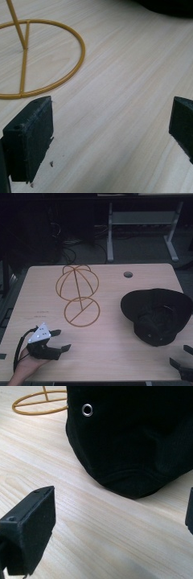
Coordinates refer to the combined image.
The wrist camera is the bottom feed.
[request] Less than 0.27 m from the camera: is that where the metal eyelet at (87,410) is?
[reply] Yep.
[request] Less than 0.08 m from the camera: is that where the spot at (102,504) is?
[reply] Nope.
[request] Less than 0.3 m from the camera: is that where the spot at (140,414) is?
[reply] Yep.
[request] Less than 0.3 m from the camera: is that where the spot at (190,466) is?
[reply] Yep.
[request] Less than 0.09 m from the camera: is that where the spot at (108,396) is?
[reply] Nope.
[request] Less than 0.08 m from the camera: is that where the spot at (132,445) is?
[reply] Nope.
